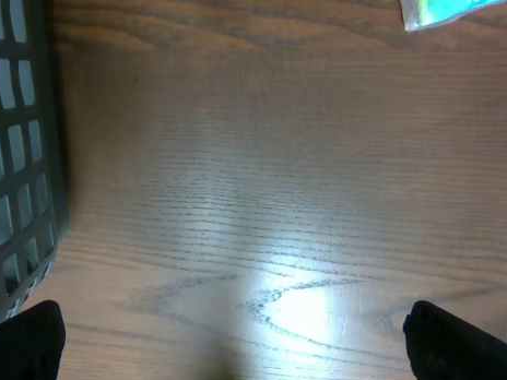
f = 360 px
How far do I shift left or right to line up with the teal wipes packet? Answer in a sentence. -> To be in line with the teal wipes packet, the fingertips should slide 11.2cm right.
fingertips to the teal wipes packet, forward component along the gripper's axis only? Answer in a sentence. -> For the fingertips to be even with the teal wipes packet, the arm must advance 16.3cm.
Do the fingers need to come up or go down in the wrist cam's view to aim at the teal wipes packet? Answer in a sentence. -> For the fingers to point right at the teal wipes packet, the wrist-cam view says move up.
